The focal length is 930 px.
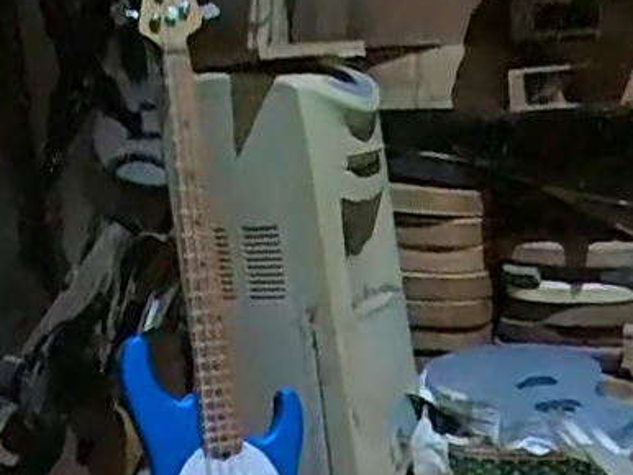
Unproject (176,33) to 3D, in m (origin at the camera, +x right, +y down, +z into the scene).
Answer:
(-0.217, -0.316, 1.476)

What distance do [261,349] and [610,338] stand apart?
0.714 m

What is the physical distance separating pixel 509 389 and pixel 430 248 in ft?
1.189

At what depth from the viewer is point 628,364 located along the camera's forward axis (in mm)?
1715

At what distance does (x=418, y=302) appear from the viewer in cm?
185.3

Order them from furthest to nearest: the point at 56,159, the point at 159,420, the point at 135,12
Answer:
1. the point at 56,159
2. the point at 135,12
3. the point at 159,420

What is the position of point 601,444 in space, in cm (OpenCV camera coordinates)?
(43.3, 31.5, 137.6)

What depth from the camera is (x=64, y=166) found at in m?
2.198

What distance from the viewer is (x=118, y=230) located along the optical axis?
2.150 meters

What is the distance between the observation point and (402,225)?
1.808m

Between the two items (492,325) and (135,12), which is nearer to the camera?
(135,12)

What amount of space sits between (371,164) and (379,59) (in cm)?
24.6

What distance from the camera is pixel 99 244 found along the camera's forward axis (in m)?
2.162

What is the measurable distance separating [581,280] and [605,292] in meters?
0.052

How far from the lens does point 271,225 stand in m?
1.436

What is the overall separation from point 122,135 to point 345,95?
78.8cm

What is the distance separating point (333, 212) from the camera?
1504 mm

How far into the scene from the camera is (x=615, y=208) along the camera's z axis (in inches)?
68.52

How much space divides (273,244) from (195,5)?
382mm

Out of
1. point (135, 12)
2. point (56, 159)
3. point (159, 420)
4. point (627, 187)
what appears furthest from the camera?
point (56, 159)

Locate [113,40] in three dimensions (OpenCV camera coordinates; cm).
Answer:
(-42.0, -40.9, 198.3)

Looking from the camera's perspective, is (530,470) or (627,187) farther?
(627,187)
